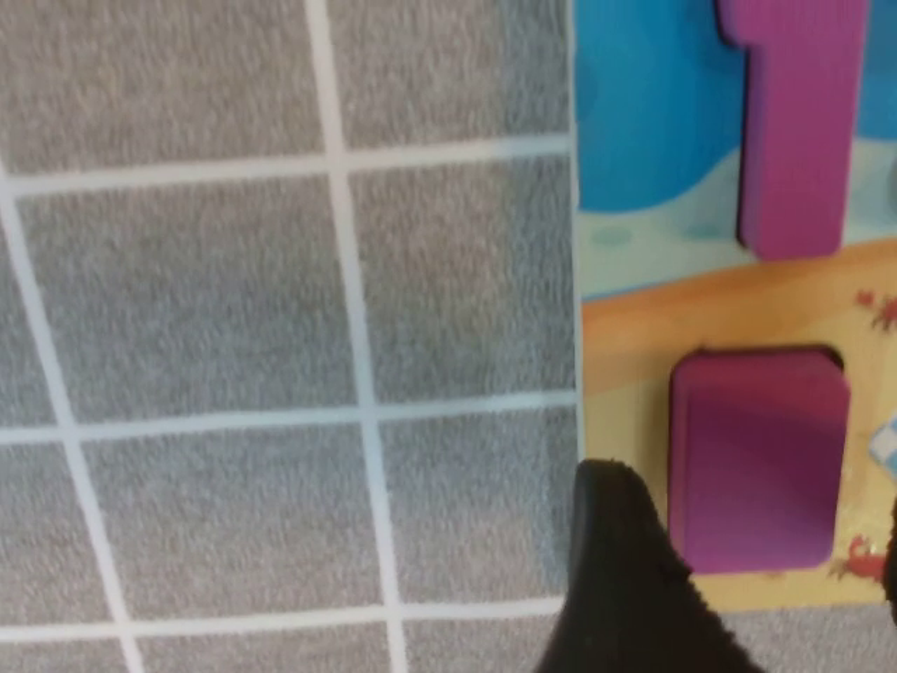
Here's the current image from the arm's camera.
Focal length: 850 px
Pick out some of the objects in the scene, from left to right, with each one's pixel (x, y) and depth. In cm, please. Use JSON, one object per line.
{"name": "purple plastic piece", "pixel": [757, 439], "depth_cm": 12.1}
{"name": "purple plastic piece", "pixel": [805, 56], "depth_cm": 10.2}

